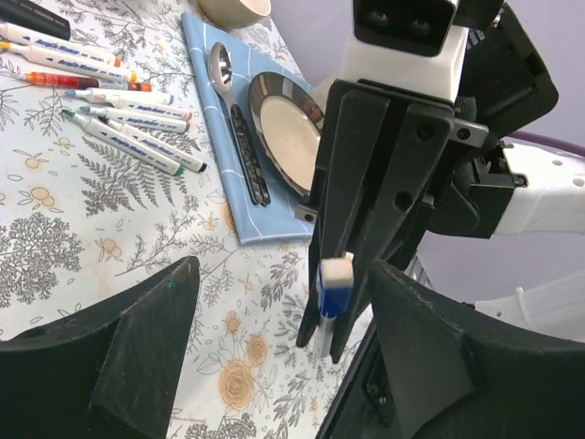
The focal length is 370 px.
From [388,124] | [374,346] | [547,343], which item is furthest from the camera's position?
[374,346]

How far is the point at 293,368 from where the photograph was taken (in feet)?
1.28

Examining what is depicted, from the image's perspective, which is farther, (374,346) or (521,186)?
(374,346)

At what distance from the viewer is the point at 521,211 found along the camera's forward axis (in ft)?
0.92

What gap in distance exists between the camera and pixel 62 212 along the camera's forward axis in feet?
0.87

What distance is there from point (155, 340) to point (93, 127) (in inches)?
10.40

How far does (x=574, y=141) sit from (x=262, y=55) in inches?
20.24

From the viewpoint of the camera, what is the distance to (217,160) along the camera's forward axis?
1.372ft

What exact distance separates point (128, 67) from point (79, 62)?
0.06 m

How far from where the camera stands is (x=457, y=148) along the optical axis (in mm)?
190

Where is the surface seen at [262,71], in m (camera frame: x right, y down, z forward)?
(-0.042, -0.210, 0.522)

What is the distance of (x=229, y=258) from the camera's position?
377 millimetres

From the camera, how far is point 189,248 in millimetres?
344

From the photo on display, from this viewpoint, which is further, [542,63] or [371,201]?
[542,63]

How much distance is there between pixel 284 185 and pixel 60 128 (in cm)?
27.0

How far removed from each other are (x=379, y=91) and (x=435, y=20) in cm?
3.5

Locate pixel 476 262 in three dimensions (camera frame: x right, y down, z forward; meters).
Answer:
(0.370, 0.086, 0.740)

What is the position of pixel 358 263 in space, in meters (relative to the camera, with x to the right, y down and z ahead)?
(0.031, 0.020, 0.171)

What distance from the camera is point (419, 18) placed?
14.5cm

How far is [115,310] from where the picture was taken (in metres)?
0.09

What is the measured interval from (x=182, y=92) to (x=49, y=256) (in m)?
0.25

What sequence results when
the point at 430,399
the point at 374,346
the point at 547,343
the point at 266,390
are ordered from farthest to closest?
the point at 374,346, the point at 266,390, the point at 430,399, the point at 547,343

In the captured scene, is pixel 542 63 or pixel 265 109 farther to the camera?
pixel 265 109
